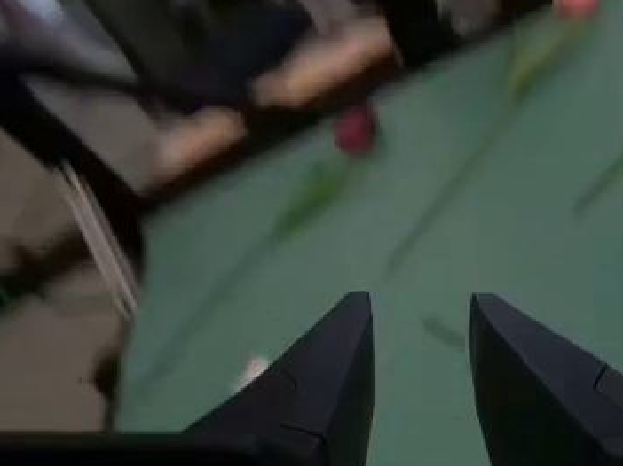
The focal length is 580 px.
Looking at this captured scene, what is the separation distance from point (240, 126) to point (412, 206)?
283mm

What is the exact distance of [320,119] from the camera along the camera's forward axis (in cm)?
58.9

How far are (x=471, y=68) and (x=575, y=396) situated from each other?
49.9 centimetres

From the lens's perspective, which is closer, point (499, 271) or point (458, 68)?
point (499, 271)

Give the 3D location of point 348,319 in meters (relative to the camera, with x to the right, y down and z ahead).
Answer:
(0.006, 0.014, 0.091)

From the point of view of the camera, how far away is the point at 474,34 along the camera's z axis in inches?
21.15

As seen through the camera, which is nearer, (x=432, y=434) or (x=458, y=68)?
(x=432, y=434)

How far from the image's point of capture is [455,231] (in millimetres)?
409

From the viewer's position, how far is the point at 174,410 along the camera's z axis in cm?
44.7

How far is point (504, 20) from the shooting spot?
526mm

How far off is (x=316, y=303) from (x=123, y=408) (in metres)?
0.181

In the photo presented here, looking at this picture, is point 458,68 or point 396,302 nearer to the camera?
point 396,302

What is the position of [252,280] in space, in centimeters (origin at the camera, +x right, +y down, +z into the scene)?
(-4.8, 4.0, 49.3)

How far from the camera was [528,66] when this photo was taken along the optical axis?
0.469m

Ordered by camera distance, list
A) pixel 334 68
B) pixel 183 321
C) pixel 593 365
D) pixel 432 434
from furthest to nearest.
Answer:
pixel 334 68 > pixel 183 321 > pixel 432 434 > pixel 593 365

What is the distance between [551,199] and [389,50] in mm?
281

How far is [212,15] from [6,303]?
1.947 ft

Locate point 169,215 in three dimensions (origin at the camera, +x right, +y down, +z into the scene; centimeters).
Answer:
(-14.9, -1.9, 63.1)

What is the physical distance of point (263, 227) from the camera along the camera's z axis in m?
0.531

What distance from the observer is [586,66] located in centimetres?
44.0

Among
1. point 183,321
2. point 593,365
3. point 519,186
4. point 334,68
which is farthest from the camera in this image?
point 334,68

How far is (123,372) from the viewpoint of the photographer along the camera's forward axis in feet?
1.667

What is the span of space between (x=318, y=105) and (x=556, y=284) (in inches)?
13.08
